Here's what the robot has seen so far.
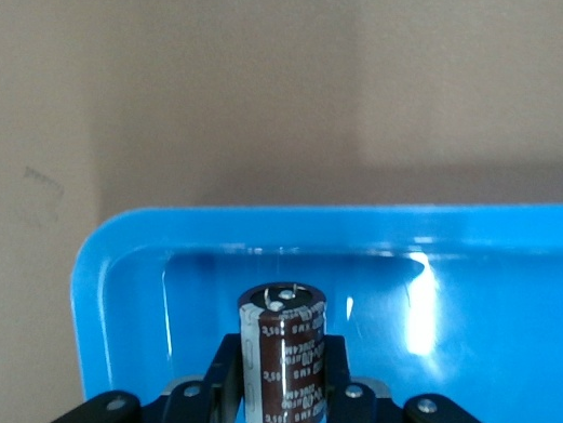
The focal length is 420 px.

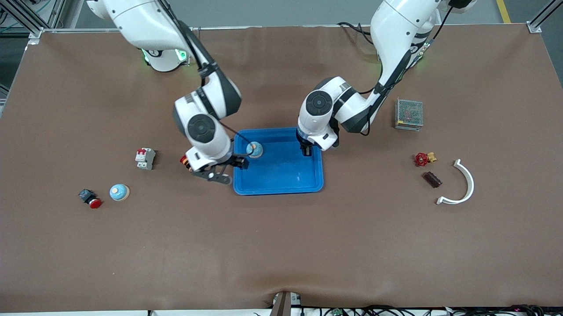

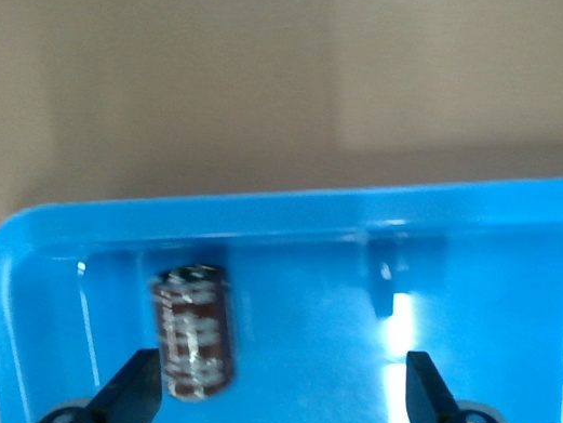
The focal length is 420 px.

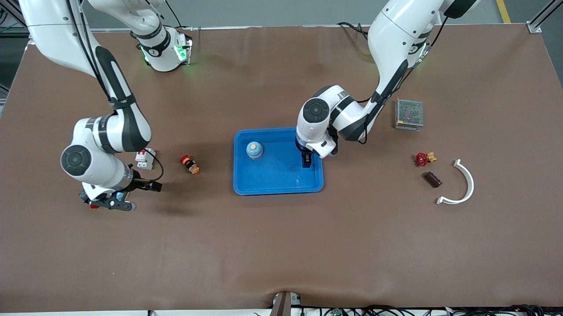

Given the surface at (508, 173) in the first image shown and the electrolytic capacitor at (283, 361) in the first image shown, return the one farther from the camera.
the surface at (508, 173) in the first image shown
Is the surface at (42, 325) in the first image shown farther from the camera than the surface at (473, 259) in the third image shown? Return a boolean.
true
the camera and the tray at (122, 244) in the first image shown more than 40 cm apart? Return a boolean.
false
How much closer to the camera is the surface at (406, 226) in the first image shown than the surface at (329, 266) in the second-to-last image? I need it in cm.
4.1 cm
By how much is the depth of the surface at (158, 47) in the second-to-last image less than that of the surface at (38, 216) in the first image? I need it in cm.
2.7 cm
